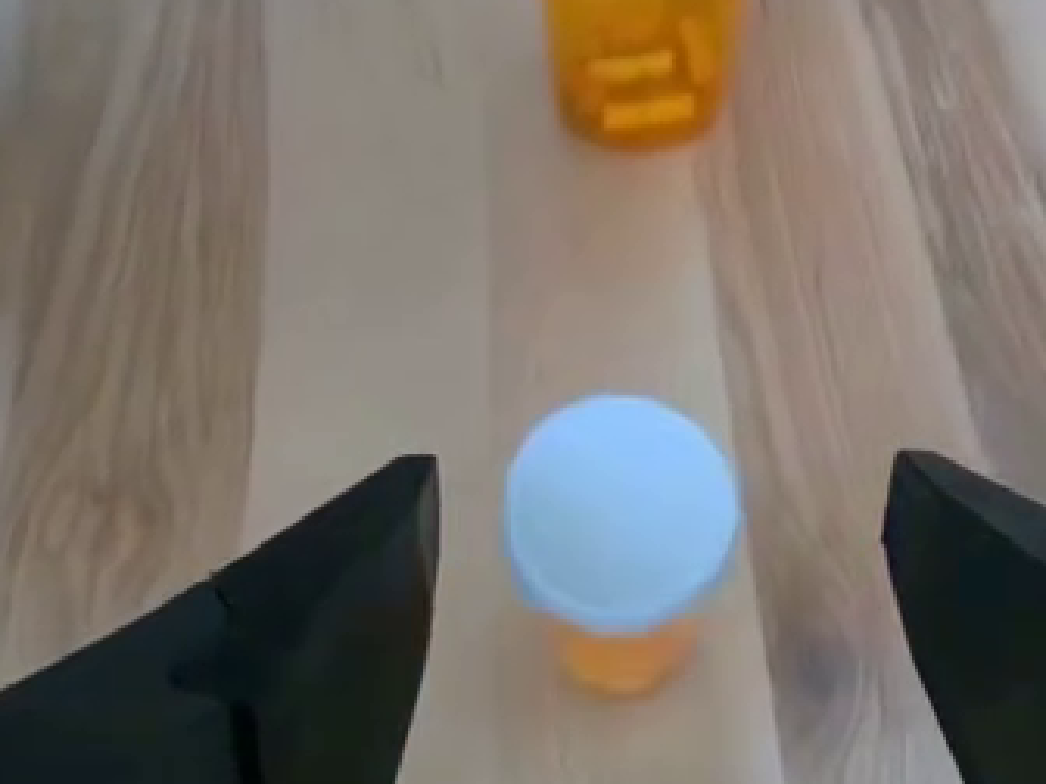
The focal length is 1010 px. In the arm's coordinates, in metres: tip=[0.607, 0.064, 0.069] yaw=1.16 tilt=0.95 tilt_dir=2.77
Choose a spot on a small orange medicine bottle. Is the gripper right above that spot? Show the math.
Small orange medicine bottle: pixel (624, 549)
Going straight down, the gripper lands at: (674, 509)
Gap right in the picture ≈ -0.006 m
Gap up in the picture ≈ -0.005 m
Picture right, in the arm's axes = (cos(yaw), sin(yaw)) = (cos(1.16), sin(1.16)) = (0.399, 0.917)
Picture up, in the arm's axes = (-sin(yaw), cos(yaw)) = (-0.917, 0.399)
Move = gap right × picture right + gap up × picture up = -0.006 × (0.399, 0.917) + (-0.005) × (-0.917, 0.399) = (0.002, -0.007) m
New position = tip + move = (0.607, 0.064) + (0.002, -0.007) = (0.609, 0.057) m
Length of the move = √(0.002² + (-0.007)²) = 0.007 m
Lined up (within 0.02 m)? 0.007 < 0.02, so yes
